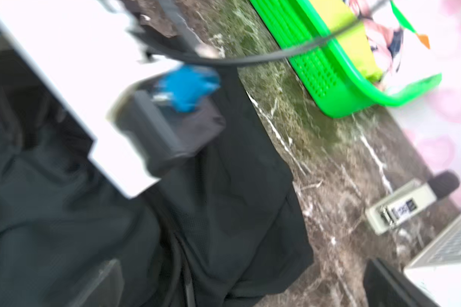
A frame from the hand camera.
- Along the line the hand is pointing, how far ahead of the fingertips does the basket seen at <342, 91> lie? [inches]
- 10.6 in.
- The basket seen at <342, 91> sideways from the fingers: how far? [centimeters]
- Right: 13.6 cm.
